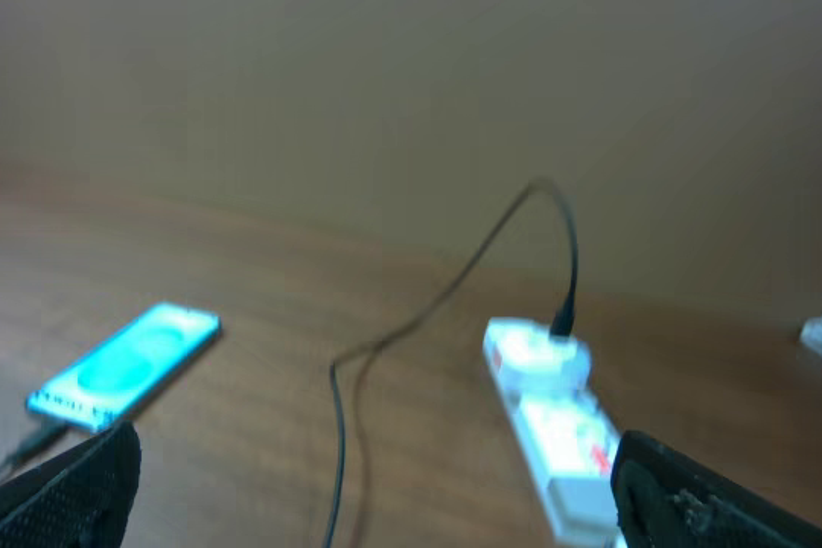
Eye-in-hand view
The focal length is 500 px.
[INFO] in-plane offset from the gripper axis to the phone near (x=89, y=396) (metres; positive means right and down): [-0.20, 0.15]
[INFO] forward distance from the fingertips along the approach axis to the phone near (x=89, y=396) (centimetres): 20
